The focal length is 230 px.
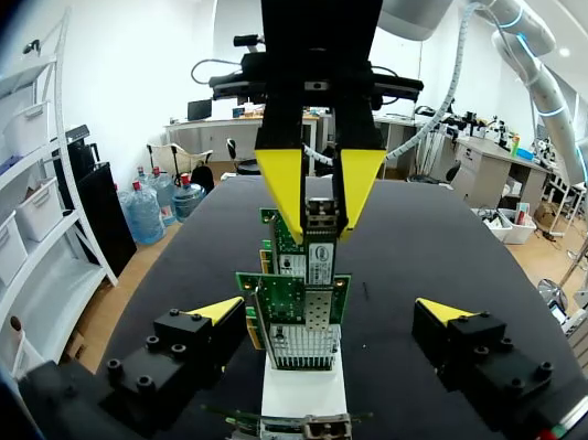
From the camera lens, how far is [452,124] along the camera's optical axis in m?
1.598

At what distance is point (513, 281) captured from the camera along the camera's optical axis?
0.860 ft

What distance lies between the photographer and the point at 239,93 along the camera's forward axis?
0.132m

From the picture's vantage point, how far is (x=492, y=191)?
143.4 cm

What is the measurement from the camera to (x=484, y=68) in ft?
5.698

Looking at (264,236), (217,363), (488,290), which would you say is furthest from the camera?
(264,236)

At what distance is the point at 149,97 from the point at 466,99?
12.195 ft

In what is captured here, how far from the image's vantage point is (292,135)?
112mm

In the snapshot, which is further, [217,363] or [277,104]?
[277,104]

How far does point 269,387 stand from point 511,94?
3.560m

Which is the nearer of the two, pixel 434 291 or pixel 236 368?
pixel 236 368

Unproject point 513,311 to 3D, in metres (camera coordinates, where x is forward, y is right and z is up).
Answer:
(0.213, 0.328, -0.147)

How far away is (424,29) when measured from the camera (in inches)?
6.45

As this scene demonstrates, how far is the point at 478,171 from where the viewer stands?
1379mm

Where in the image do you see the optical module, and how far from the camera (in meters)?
[320,215], 0.102 meters

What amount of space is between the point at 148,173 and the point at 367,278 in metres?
2.408

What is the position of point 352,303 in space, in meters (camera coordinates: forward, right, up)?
(0.282, 0.074, -0.110)
